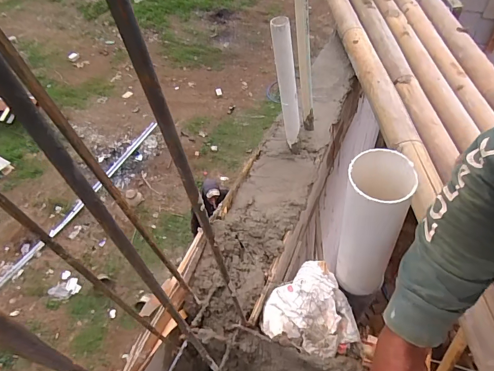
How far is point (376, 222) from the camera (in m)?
0.452
